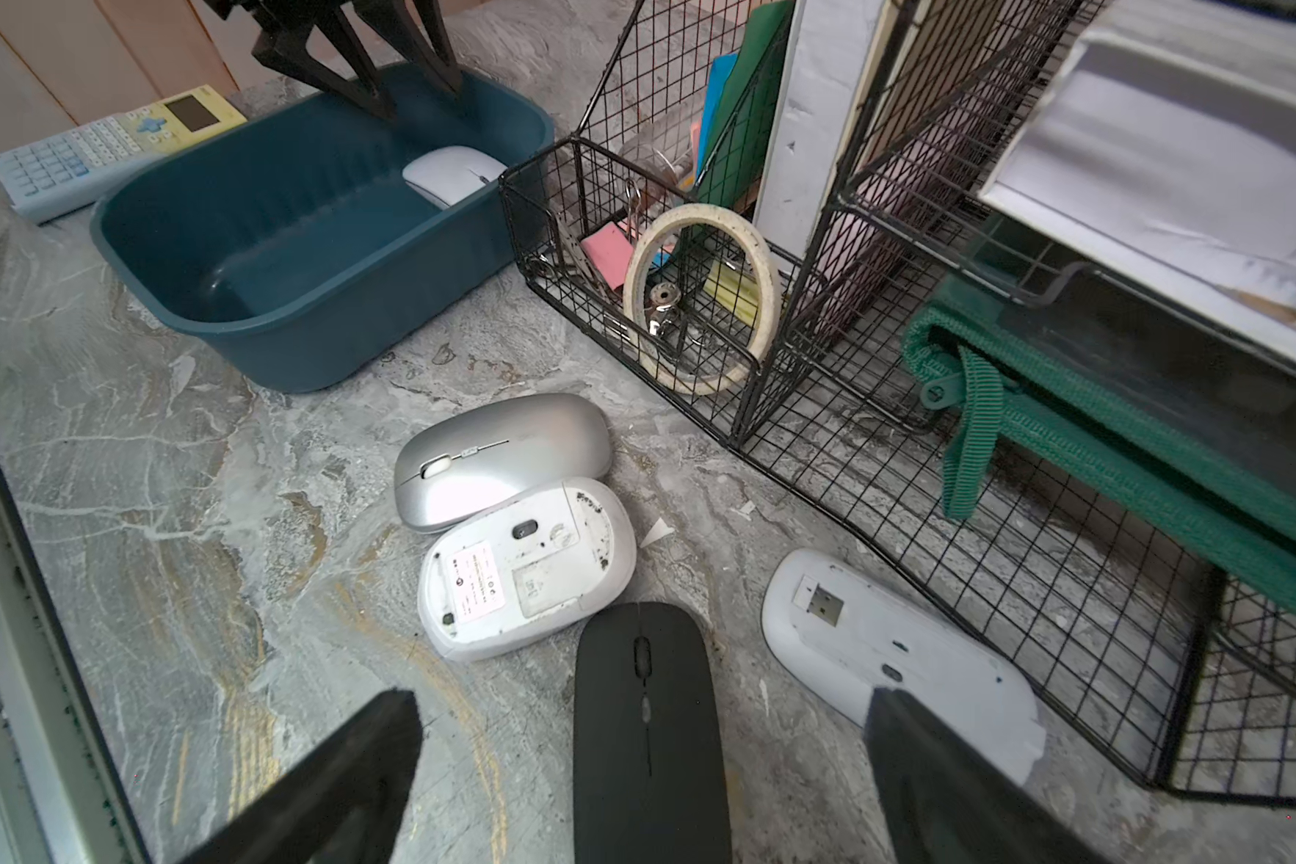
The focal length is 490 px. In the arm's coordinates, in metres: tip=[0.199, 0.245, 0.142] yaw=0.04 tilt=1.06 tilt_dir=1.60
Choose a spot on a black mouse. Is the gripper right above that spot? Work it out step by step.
Black mouse: pixel (648, 764)
Where the gripper would land: (647, 754)
Offset right in the image ≈ 0.001 m
Offset up in the image ≈ -0.003 m
Image right, in the arm's axes = (cos(yaw), sin(yaw)) = (cos(0.04), sin(0.04)) = (0.999, 0.040)
Image up, in the arm's axes = (-sin(yaw), cos(yaw)) = (-0.040, 0.999)
Move = offset right * image right + offset up * image up = 0.001 * (0.999, 0.040) + (-0.003) * (-0.040, 0.999) = (0.001, -0.003) m
New position = tip + move = (0.199, 0.245) + (0.001, -0.003) = (0.200, 0.242) m
Length of the move = sqrt(0.001^2 + (-0.003)^2) = 0.003 m
Lined up (within 0.02 m)? 0.003 < 0.02, so yes
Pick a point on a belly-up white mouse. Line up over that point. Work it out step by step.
Belly-up white mouse: pixel (526, 570)
Where the gripper would land: (647, 754)
Offset right in the image ≈ -0.054 m
Offset up in the image ≈ 0.063 m
Image right, in the arm's axes = (cos(yaw), sin(yaw)) = (cos(0.04), sin(0.04)) = (0.999, 0.040)
Image up, in the arm's axes = (-sin(yaw), cos(yaw)) = (-0.040, 0.999)
Move = offset right * image right + offset up * image up = -0.054 * (0.999, 0.040) + 0.063 * (-0.040, 0.999) = (-0.056, 0.061) m
New position = tip + move = (0.199, 0.245) + (-0.056, 0.061) = (0.143, 0.306) m
Length of the move = sqrt((-0.056)^2 + 0.061^2) = 0.083 m
Lined up to begin with (within 0.02 m)? 0.083 >= 0.02, so no
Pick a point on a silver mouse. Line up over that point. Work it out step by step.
Silver mouse: pixel (504, 457)
Where the gripper would land: (647, 754)
Offset right in the image ≈ -0.073 m
Offset up in the image ≈ 0.118 m
Image right, in the arm's axes = (cos(yaw), sin(yaw)) = (cos(0.04), sin(0.04)) = (0.999, 0.040)
Image up, in the arm's axes = (-sin(yaw), cos(yaw)) = (-0.040, 0.999)
Move = offset right * image right + offset up * image up = -0.073 * (0.999, 0.040) + 0.118 * (-0.040, 0.999) = (-0.078, 0.115) m
New position = tip + move = (0.199, 0.245) + (-0.078, 0.115) = (0.121, 0.360) m
Length of the move = sqrt((-0.078)^2 + 0.115^2) = 0.139 m
Lined up to begin with (within 0.02 m)? 0.139 >= 0.02, so no
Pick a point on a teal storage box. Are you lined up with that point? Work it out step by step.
Teal storage box: pixel (290, 320)
Where the gripper would land: (647, 754)
Offset right in the image ≈ -0.178 m
Offset up in the image ≈ 0.167 m
Image right, in the arm's axes = (cos(yaw), sin(yaw)) = (cos(0.04), sin(0.04)) = (0.999, 0.040)
Image up, in the arm's axes = (-sin(yaw), cos(yaw)) = (-0.040, 0.999)
Move = offset right * image right + offset up * image up = -0.178 * (0.999, 0.040) + 0.167 * (-0.040, 0.999) = (-0.185, 0.160) m
New position = tip + move = (0.199, 0.245) + (-0.185, 0.160) = (0.014, 0.405) m
Length of the move = sqrt((-0.185)^2 + 0.160^2) = 0.245 m
Lined up (within 0.02 m)? 0.245 >= 0.02, so no
